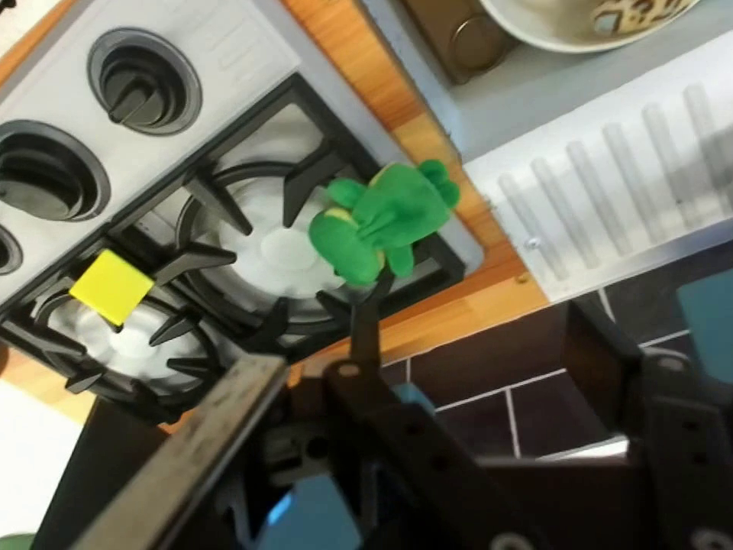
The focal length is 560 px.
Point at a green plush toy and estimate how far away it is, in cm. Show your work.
Position in the image: (389, 221)
Edges: (311, 244), (456, 205)
Span in the image = sqrt((456 - 311)^2 + (244 - 205)^2) = 150 px
Actual span ≈ 6.9 cm
Depth = focal length * actual span / span in the image = 560 * 6.9 / 150 = 25.8 cm
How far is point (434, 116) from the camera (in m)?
0.275
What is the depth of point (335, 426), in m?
0.113
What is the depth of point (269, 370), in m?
0.122
